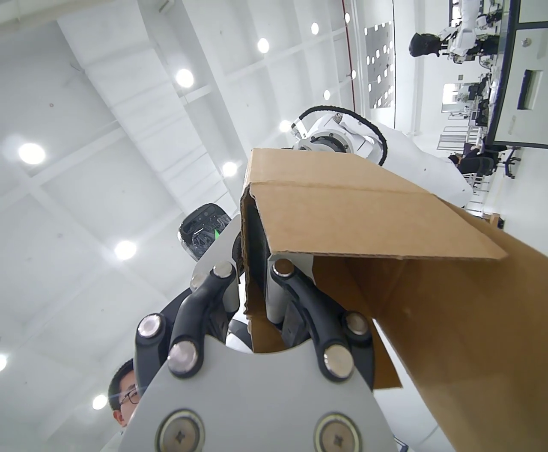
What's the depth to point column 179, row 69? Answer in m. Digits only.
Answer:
3.131
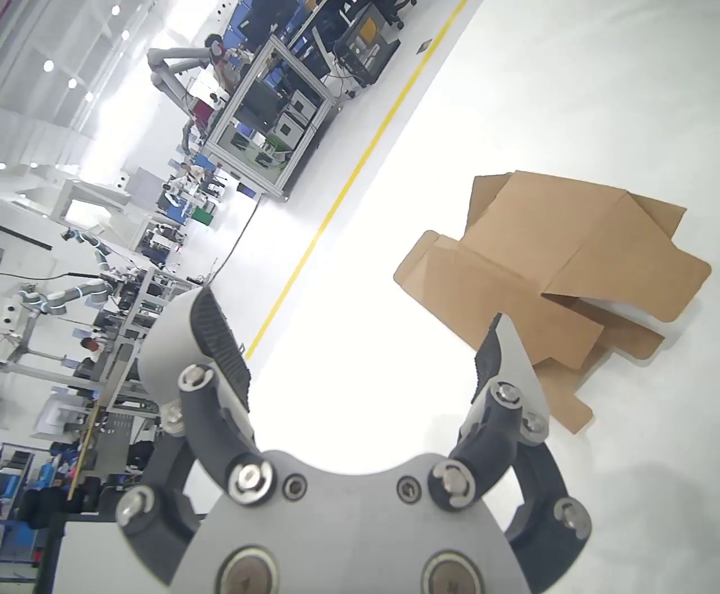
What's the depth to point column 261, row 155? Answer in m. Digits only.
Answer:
2.728
